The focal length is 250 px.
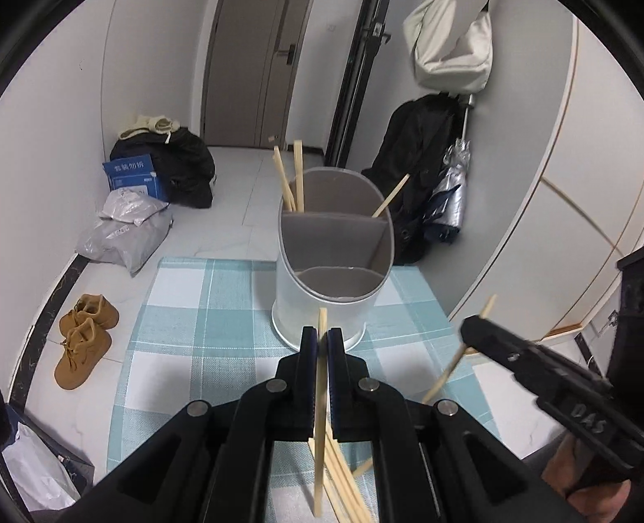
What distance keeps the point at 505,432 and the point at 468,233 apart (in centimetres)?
38.6

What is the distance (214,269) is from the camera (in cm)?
34.9

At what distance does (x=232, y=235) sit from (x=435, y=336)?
1.001 m

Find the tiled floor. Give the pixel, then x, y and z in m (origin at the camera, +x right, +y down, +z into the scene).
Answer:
(238, 190), at (-0.516, -0.440, 1.468)

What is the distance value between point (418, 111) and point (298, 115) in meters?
2.038

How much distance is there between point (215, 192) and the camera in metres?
1.412

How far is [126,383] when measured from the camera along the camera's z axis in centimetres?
18.4

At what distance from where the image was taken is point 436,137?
0.430 metres

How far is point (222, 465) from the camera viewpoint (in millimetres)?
41

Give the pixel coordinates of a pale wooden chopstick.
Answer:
(319, 409)

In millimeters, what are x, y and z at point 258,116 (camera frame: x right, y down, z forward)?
(-598, -1379, 2075)

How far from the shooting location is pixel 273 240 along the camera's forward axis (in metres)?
1.141

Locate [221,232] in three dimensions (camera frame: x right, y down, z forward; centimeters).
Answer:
(-46.6, -13.8, 111.3)

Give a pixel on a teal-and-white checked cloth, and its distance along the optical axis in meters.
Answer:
(184, 322), 0.268 meters

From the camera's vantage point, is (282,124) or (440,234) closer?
(440,234)

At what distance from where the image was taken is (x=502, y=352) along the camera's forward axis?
4.01 inches

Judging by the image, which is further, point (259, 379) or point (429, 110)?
point (429, 110)

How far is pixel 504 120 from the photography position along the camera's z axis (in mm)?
334

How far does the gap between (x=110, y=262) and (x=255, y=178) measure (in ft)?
3.722

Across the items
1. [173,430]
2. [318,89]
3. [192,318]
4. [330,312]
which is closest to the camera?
[173,430]
